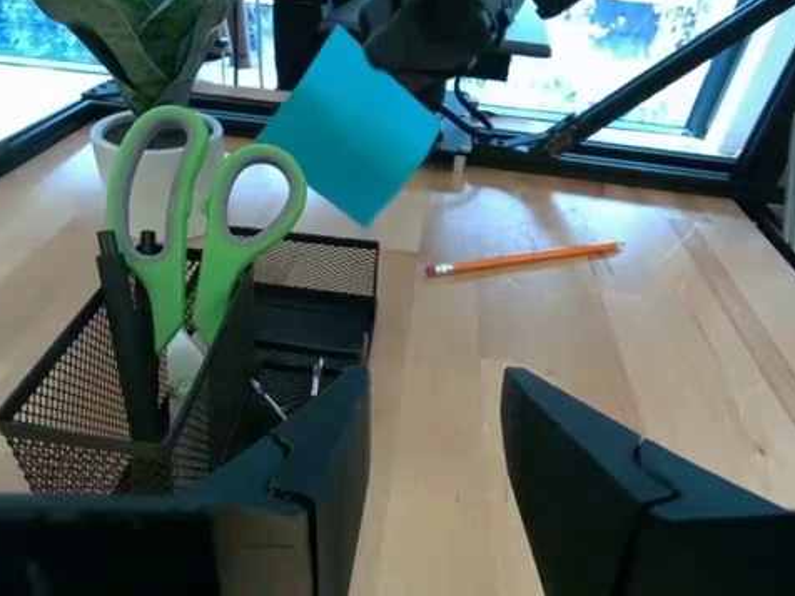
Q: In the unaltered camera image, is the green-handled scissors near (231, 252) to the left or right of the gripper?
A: left
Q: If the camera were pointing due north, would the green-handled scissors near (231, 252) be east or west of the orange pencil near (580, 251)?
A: west
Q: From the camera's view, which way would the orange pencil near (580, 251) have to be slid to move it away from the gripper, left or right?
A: right
